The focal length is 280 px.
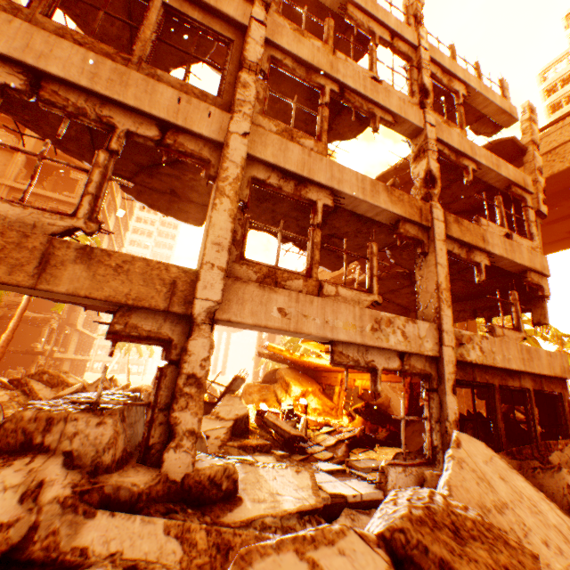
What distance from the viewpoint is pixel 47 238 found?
3492 mm

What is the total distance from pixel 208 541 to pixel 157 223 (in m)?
73.9

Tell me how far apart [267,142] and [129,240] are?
69290 millimetres

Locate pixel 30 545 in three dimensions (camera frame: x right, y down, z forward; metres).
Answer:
(-2.13, 2.19, 2.39)

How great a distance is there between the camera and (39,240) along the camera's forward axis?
3.45 m

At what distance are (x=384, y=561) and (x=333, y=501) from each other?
2.36 meters

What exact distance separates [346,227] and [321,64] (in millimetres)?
3746

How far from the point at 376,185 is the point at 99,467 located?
21.9 ft

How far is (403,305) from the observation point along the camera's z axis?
13.2 metres

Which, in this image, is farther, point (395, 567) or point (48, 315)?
point (48, 315)

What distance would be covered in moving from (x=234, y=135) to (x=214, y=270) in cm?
249

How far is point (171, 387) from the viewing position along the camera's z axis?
12.3ft

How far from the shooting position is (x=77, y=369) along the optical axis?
122 ft

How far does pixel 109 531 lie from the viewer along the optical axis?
2662 millimetres

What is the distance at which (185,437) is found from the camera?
3.55m

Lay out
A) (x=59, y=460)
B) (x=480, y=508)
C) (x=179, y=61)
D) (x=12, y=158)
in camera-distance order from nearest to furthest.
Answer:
(x=59, y=460) < (x=480, y=508) < (x=179, y=61) < (x=12, y=158)

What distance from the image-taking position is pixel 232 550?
111 inches

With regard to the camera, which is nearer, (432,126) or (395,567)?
(395,567)

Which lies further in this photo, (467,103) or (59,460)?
(467,103)

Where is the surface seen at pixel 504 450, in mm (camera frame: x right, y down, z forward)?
(4411, 3320, 5727)

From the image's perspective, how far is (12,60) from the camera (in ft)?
12.6

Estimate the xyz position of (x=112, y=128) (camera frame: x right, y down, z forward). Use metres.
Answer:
(-2.60, -2.36, 4.30)

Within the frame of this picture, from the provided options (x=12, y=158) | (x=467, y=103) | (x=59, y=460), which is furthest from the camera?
(x=12, y=158)
